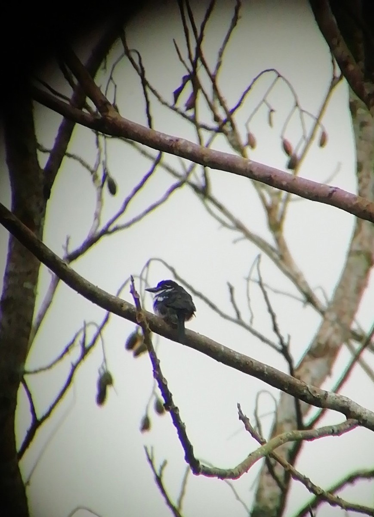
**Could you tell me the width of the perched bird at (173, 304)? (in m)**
I'd say 0.086 metres.

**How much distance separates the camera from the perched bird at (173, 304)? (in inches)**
The camera is 64.6 inches from the perched bird at (173, 304).

